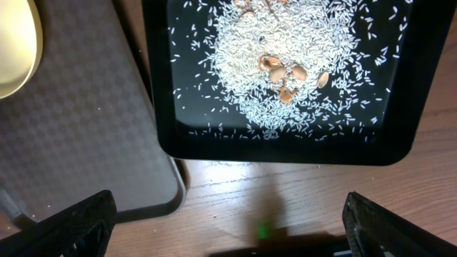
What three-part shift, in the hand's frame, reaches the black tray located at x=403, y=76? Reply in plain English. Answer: 187 mm right, 20 mm up and 174 mm forward.
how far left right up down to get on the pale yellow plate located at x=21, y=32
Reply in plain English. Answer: 239 mm left and 61 mm up, then it's aligned.
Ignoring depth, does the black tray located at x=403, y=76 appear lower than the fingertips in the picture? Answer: No.
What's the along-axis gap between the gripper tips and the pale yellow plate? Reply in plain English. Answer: About 214 mm.
